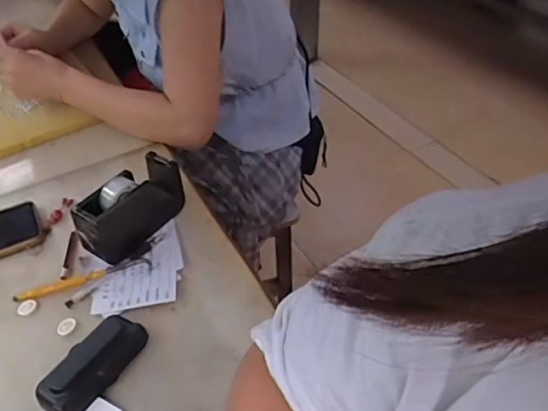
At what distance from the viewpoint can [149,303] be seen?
1.793 feet

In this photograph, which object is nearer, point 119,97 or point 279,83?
point 119,97

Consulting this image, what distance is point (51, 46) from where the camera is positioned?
3.136 ft

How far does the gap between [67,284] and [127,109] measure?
0.305m

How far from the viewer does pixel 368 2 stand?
107.93 inches

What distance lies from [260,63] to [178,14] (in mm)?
185

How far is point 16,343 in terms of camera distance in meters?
0.525

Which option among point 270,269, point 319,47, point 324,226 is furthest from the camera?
point 319,47

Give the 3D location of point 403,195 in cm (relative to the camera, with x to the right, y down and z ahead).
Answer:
(45.6, -3.5, 188.2)

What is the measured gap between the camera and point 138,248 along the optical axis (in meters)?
0.602

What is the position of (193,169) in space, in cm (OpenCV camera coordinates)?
(-14.7, -6.6, 94.7)

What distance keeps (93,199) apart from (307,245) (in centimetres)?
123.2

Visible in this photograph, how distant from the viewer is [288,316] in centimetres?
39.6

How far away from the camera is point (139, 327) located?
51.6 centimetres

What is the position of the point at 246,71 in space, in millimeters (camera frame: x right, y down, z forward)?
(-46, -223, 874)

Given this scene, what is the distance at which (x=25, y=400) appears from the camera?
48.1 cm

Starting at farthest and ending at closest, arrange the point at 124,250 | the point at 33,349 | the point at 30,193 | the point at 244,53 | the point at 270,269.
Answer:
the point at 270,269 > the point at 244,53 > the point at 30,193 > the point at 124,250 > the point at 33,349

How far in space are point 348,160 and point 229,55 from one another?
109.9cm

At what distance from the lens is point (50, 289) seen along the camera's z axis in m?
0.558

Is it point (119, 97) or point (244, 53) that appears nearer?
point (119, 97)

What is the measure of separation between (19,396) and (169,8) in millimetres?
526

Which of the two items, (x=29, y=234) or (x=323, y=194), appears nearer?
(x=29, y=234)

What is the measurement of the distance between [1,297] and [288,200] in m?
0.556
